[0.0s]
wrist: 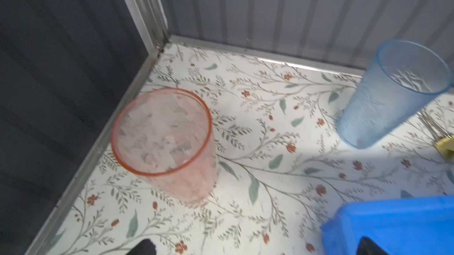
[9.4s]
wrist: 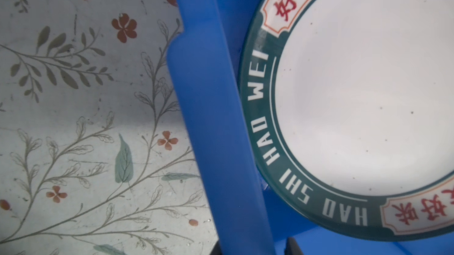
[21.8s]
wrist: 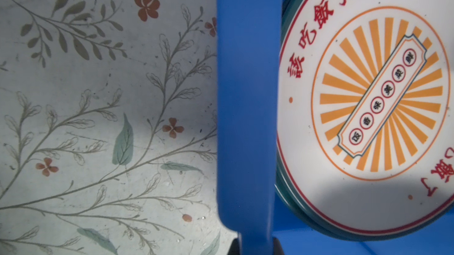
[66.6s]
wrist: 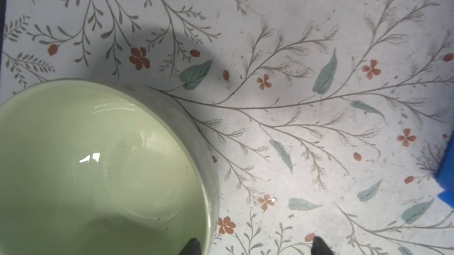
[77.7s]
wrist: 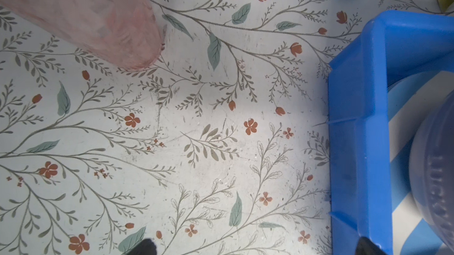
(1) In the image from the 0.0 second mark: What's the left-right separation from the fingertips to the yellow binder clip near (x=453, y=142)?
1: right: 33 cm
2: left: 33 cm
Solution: 1
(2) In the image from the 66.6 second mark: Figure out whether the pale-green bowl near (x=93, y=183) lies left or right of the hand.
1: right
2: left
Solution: 2
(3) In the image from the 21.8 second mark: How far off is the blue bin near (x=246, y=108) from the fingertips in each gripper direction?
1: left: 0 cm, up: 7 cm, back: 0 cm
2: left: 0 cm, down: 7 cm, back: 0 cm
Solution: 1
